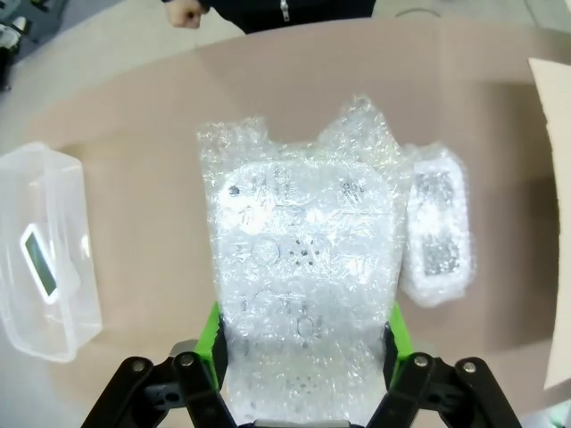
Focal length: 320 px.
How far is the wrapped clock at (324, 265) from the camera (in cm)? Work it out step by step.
Actual size ~ 7.2 cm
Endpoints: (215, 279), (401, 256)
Size in pixels = sqrt((401 - 215)**2 + (279 - 256)**2) = 187 px
Distance from the camera = focal length * actual size / size in pixels = 320 * 7.2 / 187 = 12.3 cm
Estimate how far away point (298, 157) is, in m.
0.11
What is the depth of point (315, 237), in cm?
11.4
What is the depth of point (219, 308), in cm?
12.5
